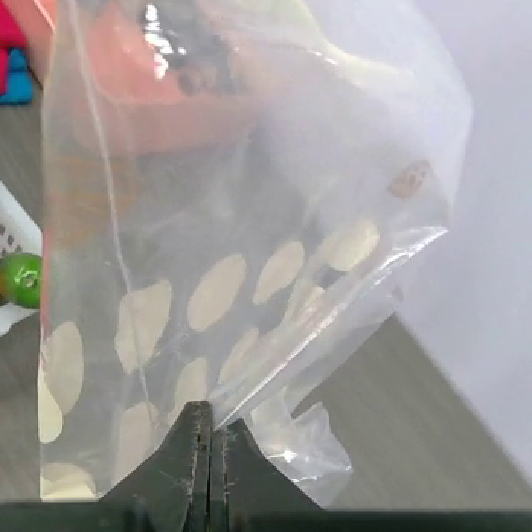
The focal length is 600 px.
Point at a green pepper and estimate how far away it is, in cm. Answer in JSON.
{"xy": [16, 275], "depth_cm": 31.3}
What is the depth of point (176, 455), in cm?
10.8
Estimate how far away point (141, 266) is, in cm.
16.0
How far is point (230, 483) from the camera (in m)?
0.094
